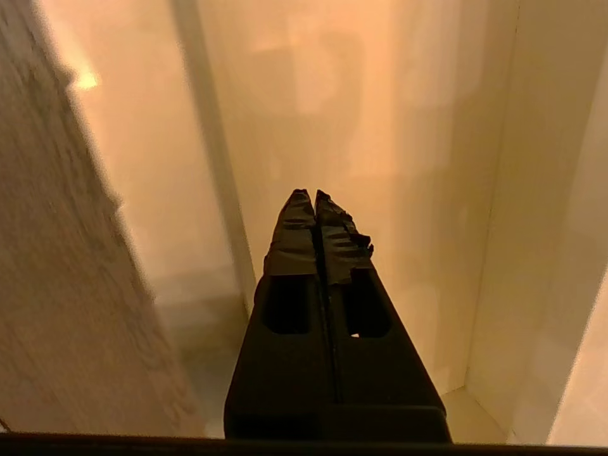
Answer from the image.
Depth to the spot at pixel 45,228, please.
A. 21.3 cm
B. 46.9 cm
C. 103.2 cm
B
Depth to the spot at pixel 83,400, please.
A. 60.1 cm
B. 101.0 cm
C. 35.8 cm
A
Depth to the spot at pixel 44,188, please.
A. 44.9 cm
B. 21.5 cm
A
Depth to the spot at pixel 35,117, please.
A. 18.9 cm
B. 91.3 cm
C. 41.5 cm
C
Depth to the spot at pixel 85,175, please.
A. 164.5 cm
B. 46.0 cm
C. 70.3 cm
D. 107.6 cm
B
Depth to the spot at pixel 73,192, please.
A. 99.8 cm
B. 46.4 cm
B
